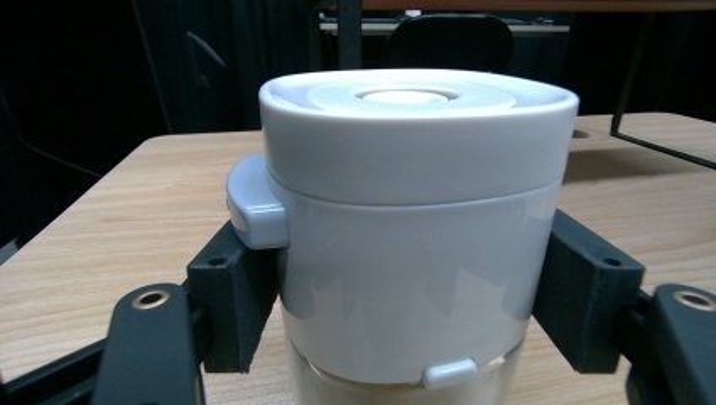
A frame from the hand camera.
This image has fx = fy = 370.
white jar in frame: Y
